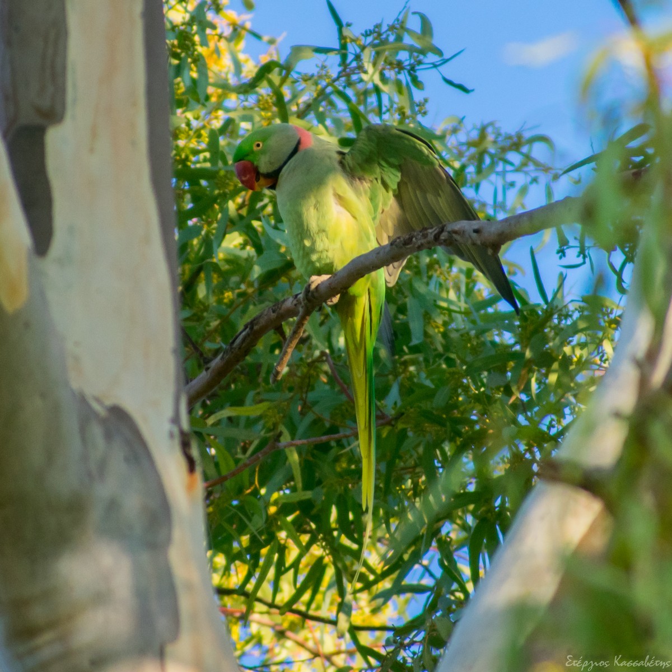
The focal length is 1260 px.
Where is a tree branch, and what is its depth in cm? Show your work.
Location: (374, 263)
Opposite edges: (186, 387), (578, 199)
Size in the image = sqrt((578 - 186)^2 + (387 - 199)^2) = 435 px
Real size: about 37.4 cm
Depth = focal length * real size / size in the image = 1260 * 37.4 / 435 = 108.3 cm
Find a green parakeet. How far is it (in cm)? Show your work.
Location: (354, 225)
Opposite edges: (335, 145), (370, 511)
Size in the image = sqrt((370 - 335)^2 + (511 - 145)^2) = 368 px
Real size: about 41.9 cm
Depth = focal length * real size / size in the image = 1260 * 41.9 / 368 = 143.5 cm
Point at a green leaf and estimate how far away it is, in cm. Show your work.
Location: (262, 575)
Opposite edges: (245, 617), (276, 540)
Size in the image = sqrt((276 - 245)^2 + (617 - 540)^2) = 83 px
Real size: about 8.3 cm
Depth = focal length * real size / size in the image = 1260 * 8.3 / 83 = 126.0 cm
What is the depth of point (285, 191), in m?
1.466
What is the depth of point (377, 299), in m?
1.425
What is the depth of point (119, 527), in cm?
80.4
